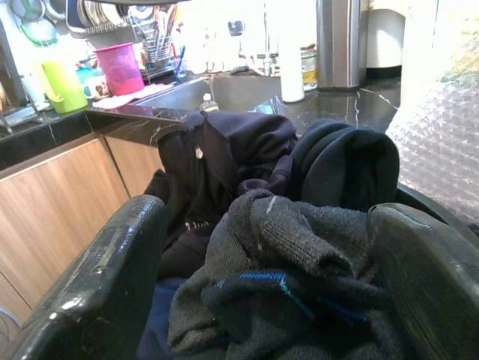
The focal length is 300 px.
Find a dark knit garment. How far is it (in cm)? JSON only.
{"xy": [345, 164], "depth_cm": 21.4}
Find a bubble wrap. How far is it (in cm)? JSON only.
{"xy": [432, 130], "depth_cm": 25.4}
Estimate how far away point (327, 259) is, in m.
0.096
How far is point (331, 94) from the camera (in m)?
0.730
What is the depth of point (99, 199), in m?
1.098
